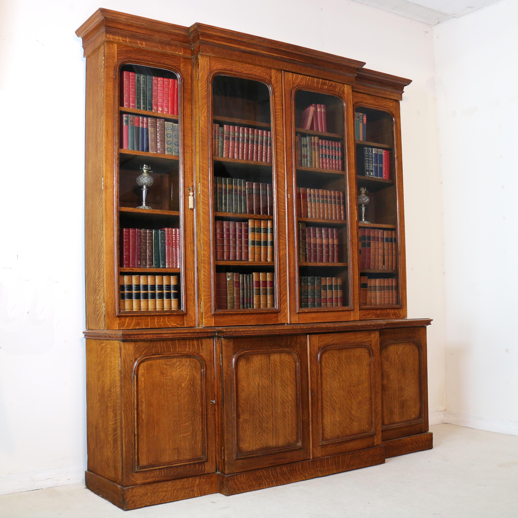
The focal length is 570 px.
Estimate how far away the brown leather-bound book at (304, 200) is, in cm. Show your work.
Edges: (303, 187), (304, 217)
Physical span ≈ 17.0 cm
Apparent span = √((304 - 303)² + (217 - 187)²) = 30 px
Distance = focal length × physical span / apparent span = 570 × 17.0 / 30 = 323.0 cm
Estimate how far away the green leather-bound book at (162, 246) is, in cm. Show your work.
Edges: (161, 229), (162, 268)
Physical span ≈ 19.4 cm
Apparent span = √((162 - 161)² + (268 - 229)²) = 39 px
Distance = focal length × physical span / apparent span = 570 × 19.4 / 39 = 283.5 cm
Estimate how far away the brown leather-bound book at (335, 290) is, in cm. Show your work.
Edges: (334, 276), (335, 306)
Physical span ≈ 17.5 cm
Apparent span = √((335 - 334)² + (306 - 276)²) = 30 px
Distance = focal length × physical span / apparent span = 570 × 17.5 / 30 = 332.5 cm
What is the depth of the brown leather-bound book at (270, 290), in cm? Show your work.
Edges: (270, 272), (270, 308)
Physical span ≈ 19.2 cm
Apparent span = 308 - 272 = 36 px
Distance = focal length × physical span / apparent span = 570 × 19.2 / 36 = 304.0 cm
